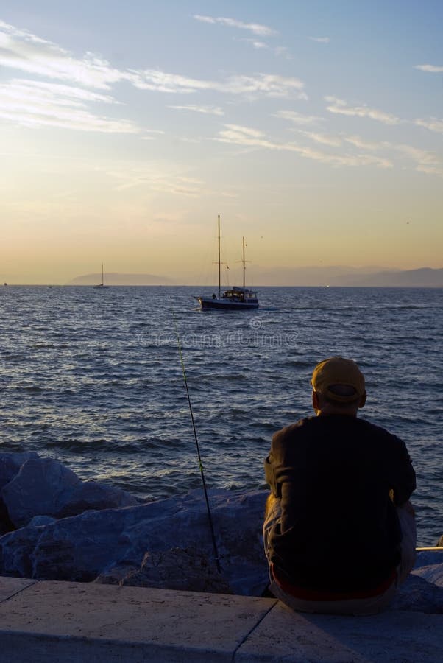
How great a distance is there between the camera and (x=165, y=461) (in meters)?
12.0

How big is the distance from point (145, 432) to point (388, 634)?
11.6 metres

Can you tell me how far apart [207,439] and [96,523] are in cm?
859

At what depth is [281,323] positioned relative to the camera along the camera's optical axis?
60.3 m

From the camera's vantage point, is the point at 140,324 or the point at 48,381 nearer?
the point at 48,381

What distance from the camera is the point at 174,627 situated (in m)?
2.82

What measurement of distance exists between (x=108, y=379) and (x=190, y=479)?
1124 cm

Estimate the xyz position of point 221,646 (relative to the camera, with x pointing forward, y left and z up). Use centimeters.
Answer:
(263, 0, -126)

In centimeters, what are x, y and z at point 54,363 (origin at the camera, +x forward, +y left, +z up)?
(2603, 661, -126)

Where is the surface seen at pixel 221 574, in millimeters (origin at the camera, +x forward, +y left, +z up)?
(4102, 2, -1514)

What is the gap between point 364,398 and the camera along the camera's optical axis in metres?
2.99

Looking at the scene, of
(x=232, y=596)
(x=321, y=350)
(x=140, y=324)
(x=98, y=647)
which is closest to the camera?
(x=98, y=647)

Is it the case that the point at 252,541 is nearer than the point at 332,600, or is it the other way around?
the point at 332,600

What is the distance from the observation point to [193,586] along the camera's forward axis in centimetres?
386

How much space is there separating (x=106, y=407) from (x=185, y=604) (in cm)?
1414

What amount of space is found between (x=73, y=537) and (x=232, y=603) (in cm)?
204

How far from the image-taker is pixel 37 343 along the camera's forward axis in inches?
1359

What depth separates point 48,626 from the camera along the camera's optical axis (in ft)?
9.24

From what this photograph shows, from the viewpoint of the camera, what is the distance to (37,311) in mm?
73750

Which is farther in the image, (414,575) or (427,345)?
(427,345)

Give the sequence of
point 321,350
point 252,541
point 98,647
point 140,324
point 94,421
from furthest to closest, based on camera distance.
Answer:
point 140,324
point 321,350
point 94,421
point 252,541
point 98,647

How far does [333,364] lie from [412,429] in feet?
41.4

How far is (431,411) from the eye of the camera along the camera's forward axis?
1698cm
